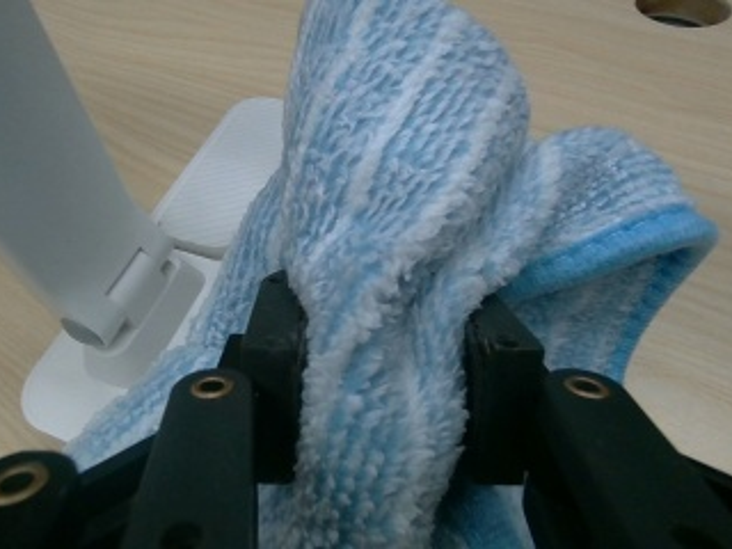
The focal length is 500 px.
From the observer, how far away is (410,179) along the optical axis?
0.078 metres

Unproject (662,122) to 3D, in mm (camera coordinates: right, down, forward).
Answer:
(137, -71, 242)

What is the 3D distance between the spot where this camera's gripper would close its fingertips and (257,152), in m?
0.126

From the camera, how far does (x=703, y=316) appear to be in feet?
0.586

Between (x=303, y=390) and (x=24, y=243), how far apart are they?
0.302 ft

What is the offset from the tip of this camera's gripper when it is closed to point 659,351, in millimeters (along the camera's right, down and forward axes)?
(97, 19, 58)

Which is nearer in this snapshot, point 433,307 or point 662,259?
point 433,307

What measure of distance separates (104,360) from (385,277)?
4.98 inches

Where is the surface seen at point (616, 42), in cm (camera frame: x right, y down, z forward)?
(13.8, -12.9, 28.6)

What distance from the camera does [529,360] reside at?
72mm

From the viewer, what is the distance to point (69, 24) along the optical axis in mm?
327

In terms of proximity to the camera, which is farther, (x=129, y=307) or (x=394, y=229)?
(x=129, y=307)

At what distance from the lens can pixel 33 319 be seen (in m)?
0.181

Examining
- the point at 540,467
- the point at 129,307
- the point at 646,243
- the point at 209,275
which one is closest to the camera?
the point at 540,467

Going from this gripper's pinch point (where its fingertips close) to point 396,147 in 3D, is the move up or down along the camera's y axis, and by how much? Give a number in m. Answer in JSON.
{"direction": "up", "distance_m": 0.027}

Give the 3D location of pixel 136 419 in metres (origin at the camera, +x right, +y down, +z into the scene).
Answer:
(-0.043, 0.027, 0.089)

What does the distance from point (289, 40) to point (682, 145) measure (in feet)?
0.710

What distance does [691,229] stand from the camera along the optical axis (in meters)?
0.092

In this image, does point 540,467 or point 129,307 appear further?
point 129,307

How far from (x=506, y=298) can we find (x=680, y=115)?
20.9 centimetres

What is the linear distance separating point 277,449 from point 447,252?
0.039m

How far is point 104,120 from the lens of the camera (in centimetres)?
25.7

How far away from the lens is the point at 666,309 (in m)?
0.181

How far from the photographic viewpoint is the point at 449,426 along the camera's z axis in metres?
0.073

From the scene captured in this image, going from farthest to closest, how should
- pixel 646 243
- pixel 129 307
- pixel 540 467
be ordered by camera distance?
pixel 129 307
pixel 646 243
pixel 540 467

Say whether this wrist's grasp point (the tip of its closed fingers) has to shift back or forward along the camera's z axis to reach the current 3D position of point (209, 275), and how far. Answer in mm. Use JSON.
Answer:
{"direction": "forward", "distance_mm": 67}

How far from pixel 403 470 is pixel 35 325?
17.1 centimetres
